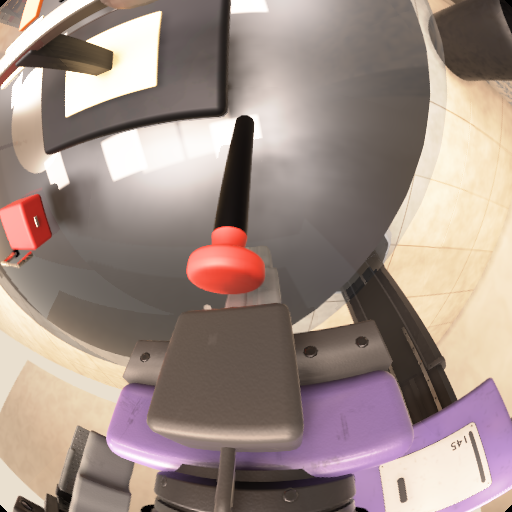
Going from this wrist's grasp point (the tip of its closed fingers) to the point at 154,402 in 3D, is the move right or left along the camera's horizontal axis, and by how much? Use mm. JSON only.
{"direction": "left", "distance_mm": 22}

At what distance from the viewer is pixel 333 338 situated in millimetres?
65

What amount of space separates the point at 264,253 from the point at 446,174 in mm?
1445

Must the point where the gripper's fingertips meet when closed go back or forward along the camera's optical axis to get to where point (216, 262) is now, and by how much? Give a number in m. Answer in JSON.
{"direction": "back", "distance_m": 0.077}

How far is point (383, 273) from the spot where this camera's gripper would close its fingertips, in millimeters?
800

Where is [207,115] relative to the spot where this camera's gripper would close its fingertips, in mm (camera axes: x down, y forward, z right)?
(-146, 22, -50)

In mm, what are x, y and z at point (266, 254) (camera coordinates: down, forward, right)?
(-1, 138, 7)

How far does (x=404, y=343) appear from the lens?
52.2 centimetres

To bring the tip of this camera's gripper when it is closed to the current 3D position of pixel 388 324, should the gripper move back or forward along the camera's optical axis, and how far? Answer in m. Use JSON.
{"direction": "forward", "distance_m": 0.454}

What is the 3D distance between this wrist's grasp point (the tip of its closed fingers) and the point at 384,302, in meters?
0.723

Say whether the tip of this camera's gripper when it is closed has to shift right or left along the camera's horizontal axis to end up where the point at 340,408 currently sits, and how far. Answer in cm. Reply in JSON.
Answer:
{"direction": "right", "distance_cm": 2.1}

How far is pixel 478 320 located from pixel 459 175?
151.4 centimetres

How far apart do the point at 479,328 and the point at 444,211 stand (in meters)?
1.415

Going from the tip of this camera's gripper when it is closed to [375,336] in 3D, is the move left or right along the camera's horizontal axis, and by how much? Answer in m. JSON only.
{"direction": "right", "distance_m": 0.039}

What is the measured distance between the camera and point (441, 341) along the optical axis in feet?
5.685

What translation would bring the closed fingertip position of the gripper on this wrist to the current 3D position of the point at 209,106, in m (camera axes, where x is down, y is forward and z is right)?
(-0.150, 0.013, -0.046)

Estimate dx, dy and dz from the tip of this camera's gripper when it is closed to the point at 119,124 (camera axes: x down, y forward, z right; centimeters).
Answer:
(-15.1, 1.5, -15.3)

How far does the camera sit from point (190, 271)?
0.290ft

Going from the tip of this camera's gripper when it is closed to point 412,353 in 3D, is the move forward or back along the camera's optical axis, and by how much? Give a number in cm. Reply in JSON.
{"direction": "forward", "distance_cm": 32.1}

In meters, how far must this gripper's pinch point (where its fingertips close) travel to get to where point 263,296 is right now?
0.056
